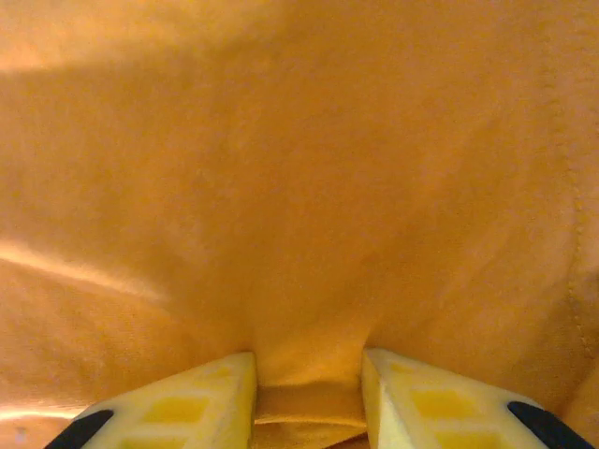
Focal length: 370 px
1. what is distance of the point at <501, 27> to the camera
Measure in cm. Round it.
That's 7 cm.
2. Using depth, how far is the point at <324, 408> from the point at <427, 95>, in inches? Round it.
Looks like 3 in.
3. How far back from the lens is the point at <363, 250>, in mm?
Somewhere near 85 mm.
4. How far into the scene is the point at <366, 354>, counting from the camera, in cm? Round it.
About 9 cm from the camera.
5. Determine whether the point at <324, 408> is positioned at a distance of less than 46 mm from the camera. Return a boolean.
False
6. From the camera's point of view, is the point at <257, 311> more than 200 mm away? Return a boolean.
False
